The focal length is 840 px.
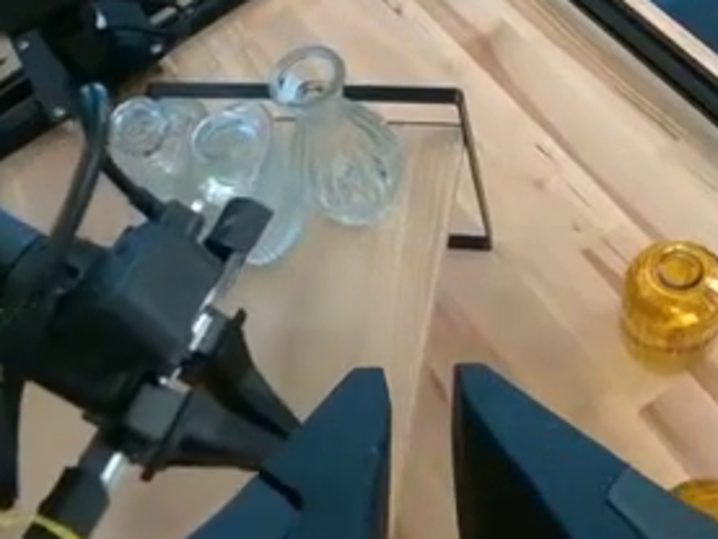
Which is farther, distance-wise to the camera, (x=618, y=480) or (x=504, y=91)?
(x=504, y=91)

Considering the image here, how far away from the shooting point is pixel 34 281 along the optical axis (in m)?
0.324

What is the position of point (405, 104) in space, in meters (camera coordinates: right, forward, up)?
(0.027, 0.483, 0.095)

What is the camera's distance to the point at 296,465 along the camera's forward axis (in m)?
0.076

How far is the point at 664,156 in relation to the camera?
62.1 centimetres

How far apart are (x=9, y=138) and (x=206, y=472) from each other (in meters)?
0.466

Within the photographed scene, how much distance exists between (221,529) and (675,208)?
0.589 m

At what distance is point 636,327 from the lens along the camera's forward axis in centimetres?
51.2

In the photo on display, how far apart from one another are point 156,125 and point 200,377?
6.32 inches

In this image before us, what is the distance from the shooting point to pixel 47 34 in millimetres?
746

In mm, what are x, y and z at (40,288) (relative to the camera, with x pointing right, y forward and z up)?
(-124, 323, -7)

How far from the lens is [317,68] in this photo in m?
0.398

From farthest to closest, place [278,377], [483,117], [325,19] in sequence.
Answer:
[325,19] > [483,117] > [278,377]

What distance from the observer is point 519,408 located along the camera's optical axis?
0.299 feet

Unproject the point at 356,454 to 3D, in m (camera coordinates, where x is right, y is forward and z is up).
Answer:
(0.000, 0.079, -0.017)

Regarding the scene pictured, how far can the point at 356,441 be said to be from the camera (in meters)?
0.081

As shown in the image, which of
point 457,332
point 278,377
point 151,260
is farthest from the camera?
point 457,332

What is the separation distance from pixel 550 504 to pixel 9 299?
0.288 meters

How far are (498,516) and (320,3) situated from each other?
0.747m

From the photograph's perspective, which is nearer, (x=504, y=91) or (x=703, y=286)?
(x=703, y=286)

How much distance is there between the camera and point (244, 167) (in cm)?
43.9

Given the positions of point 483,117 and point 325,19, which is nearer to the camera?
point 483,117

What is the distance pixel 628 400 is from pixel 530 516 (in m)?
0.509
